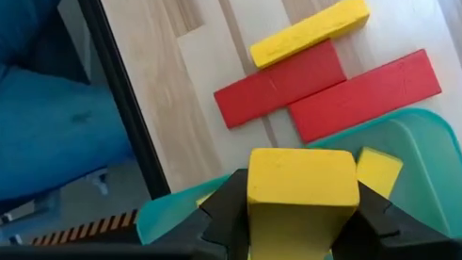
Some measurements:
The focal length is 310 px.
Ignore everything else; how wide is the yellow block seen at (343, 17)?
roughly 1.6 centimeters

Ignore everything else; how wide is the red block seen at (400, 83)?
roughly 2.8 centimeters

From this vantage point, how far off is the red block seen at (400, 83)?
roughly 18.6 centimeters

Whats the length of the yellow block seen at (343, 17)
roughly 7.4 centimeters

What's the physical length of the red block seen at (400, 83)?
roughly 8.8 centimeters

